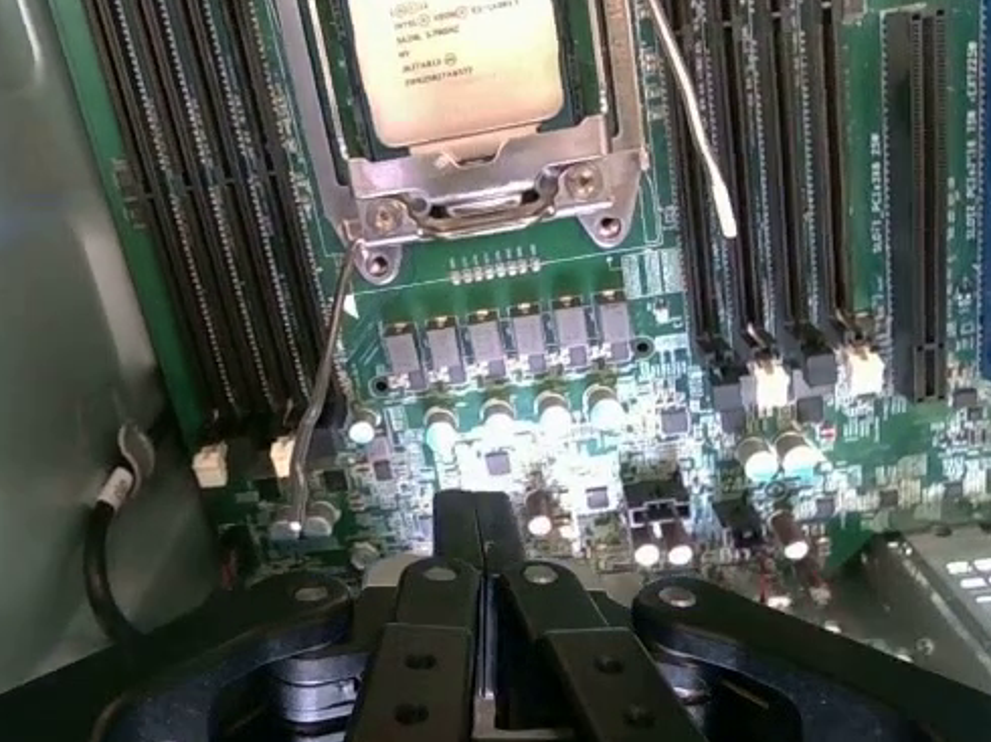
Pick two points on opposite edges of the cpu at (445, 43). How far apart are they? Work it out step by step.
Real size ≈ 4.3 cm
Edges: (356, 62), (554, 22)
Size in pixels = √((554 − 356)² + (62 − 22)²) = 202 px
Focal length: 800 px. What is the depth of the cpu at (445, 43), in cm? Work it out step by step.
Depth = focal length × real size ÷ size in pixels = 800 × 4.3 ÷ 202 = 17.0 cm
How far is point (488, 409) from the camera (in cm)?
20.3
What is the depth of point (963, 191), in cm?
17.9
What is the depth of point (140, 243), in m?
0.199
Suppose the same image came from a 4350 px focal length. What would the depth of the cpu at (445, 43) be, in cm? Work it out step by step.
Depth = focal length × real size ÷ size in pixels = 4350 × 4.3 ÷ 202 = 92.6 cm
